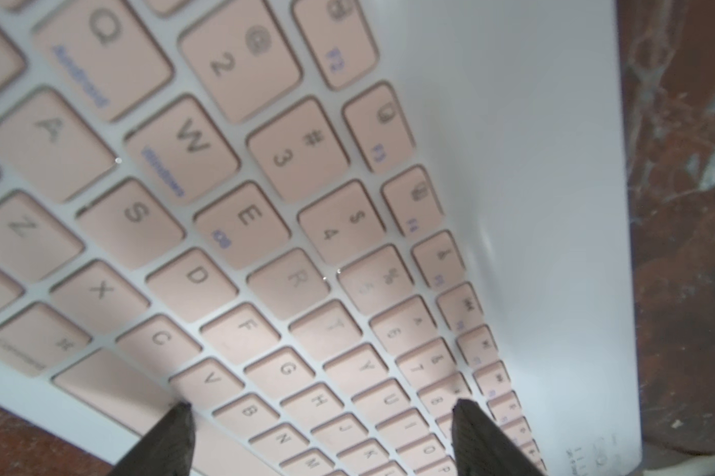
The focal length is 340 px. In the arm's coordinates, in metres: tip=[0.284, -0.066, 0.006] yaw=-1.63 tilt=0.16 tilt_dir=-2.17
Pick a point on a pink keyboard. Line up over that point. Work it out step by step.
Pink keyboard: pixel (206, 245)
Spot straight below the gripper: (321, 411)
Error right in the image ≈ -0.022 m
Error up in the image ≈ 0.054 m
Image right, in the arm's axes = (cos(yaw), sin(yaw)) = (cos(-1.63), sin(-1.63)) = (-0.059, -0.998)
Image up, in the arm's axes = (-sin(yaw), cos(yaw)) = (0.998, -0.059)
Move = error right × image right + error up × image up = -0.022 × (-0.059, -0.998) + 0.054 × (0.998, -0.059) = (0.055, 0.019) m
Goal = tip + move = (0.284, -0.066) + (0.055, 0.019) = (0.339, -0.047) m
Length of the move = √(0.055² + 0.019²) = 0.058 m
Lined up already (within 0.02 m)? 0.058 ≥ 0.02, so no
